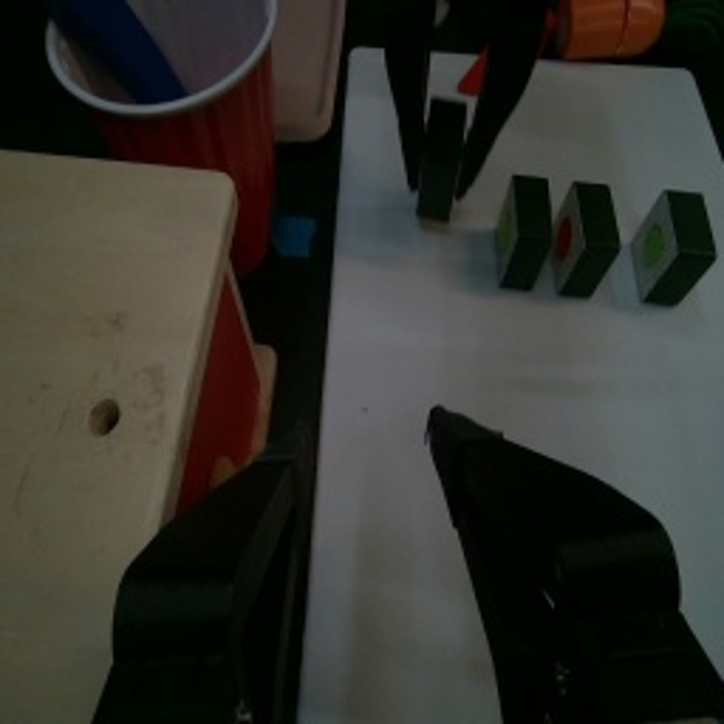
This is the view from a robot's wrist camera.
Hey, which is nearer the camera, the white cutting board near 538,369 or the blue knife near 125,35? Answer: blue knife
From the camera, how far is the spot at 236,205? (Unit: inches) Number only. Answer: 6.0
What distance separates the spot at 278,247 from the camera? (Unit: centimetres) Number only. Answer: 27.2
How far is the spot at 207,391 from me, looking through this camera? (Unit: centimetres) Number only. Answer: 15.0
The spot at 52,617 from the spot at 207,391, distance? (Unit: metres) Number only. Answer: 0.065
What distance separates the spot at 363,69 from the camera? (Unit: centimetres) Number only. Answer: 33.4
